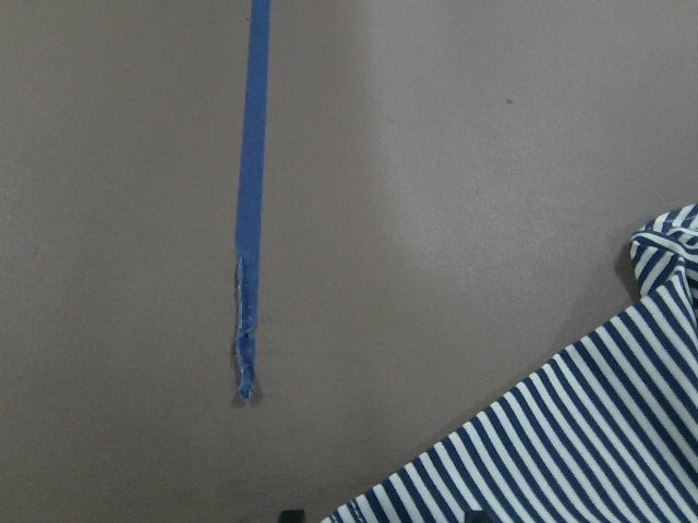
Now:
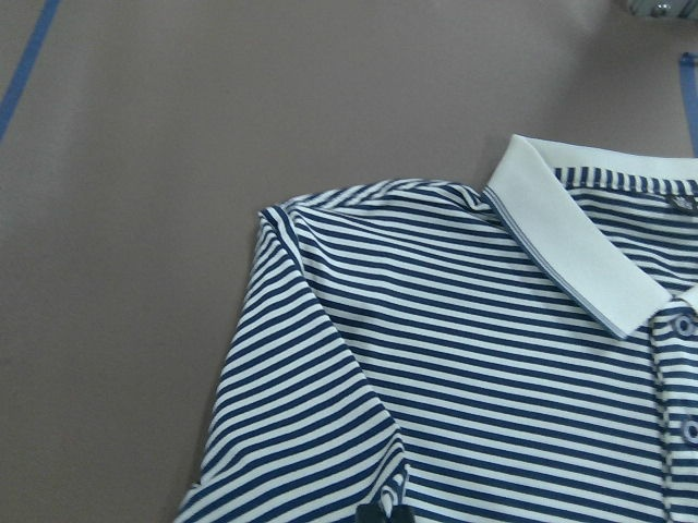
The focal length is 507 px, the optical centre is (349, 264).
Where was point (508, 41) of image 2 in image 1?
out of view
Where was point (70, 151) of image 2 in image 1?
[355, 186]
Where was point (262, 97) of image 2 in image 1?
[553, 106]
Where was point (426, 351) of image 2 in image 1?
out of view
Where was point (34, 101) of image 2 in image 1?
[287, 129]
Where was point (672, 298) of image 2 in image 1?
out of view
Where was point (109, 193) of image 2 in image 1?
[425, 234]
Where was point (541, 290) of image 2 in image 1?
out of view
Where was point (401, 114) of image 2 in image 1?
out of view
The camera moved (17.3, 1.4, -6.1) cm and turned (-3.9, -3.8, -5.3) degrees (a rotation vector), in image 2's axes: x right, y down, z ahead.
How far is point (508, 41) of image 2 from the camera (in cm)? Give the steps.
Same point in image 1: out of view, so can't triangulate
Depth by eye ≈ 31.8 cm
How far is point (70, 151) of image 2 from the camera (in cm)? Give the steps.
Same point in image 1: (355, 186)
Lens distortion: small
With the camera's turn undone = (355, 186) rotated by (3.9, 3.8, 5.3) degrees = (398, 152)
Parallax in x = 398 - 70 = 328 px
Pixels from centre = 398 - 349 = 49 px
Depth = (focal length × move right - pixels from centre × move ahead) / parallax = (507 × 17.3 - 49 × (-6.1)) / 328 = (8771.1 - (-298.9)) / 328 = 9070 / 328 = 27.7 cm
